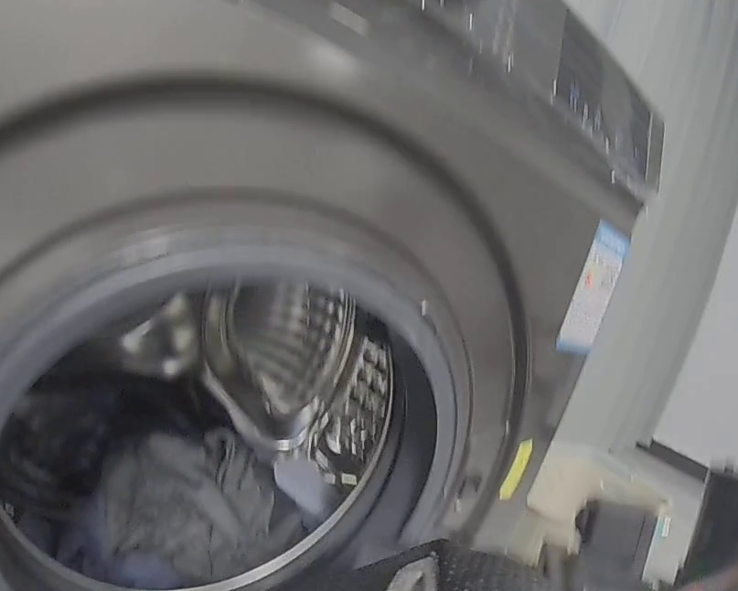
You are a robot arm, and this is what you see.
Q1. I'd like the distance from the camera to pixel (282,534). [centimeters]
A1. 41.3 cm.

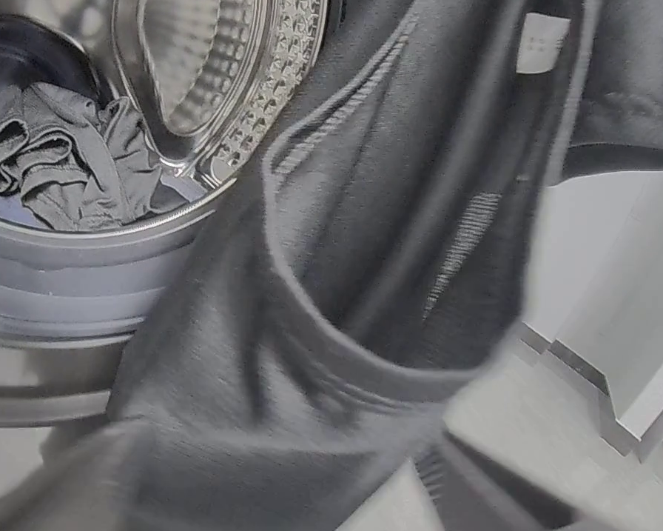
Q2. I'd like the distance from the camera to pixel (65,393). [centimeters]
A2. 19.1 cm.

